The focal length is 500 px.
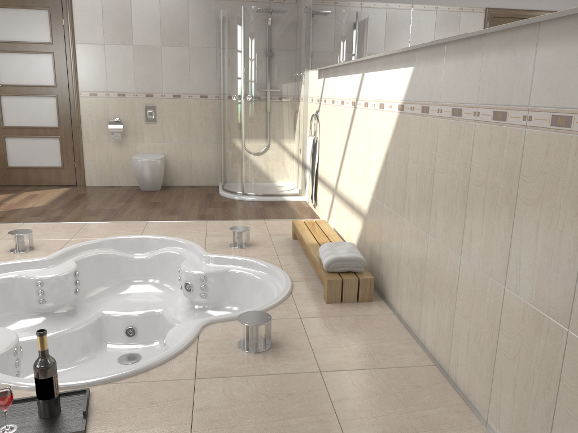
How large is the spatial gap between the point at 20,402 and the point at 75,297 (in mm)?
1770

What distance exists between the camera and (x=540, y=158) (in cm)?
143

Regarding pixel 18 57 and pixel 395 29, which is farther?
pixel 18 57

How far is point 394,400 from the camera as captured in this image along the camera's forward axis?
1849 millimetres

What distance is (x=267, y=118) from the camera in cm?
504

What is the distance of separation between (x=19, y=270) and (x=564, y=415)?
3073mm

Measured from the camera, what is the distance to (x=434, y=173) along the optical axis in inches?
83.5

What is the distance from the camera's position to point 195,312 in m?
3.40

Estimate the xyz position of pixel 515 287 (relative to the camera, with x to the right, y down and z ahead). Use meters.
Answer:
(0.70, 0.22, 1.55)

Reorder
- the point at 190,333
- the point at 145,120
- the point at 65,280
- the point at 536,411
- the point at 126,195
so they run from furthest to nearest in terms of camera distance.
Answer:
the point at 145,120
the point at 126,195
the point at 65,280
the point at 190,333
the point at 536,411

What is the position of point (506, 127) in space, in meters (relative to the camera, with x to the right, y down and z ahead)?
(0.69, -0.28, 1.59)

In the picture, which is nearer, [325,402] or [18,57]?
[325,402]

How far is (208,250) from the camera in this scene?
139 inches

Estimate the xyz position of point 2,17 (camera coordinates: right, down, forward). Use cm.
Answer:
(-303, -210, 529)

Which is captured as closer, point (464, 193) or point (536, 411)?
point (536, 411)

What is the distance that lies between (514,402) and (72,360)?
2685 mm

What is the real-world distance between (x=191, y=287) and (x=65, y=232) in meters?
1.30

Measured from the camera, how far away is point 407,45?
218cm

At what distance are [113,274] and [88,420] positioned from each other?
84.2 inches

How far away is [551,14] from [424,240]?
45.2 inches

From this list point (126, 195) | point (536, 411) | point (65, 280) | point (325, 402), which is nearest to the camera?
point (536, 411)

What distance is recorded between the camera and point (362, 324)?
2.45m

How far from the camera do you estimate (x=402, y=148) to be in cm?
249
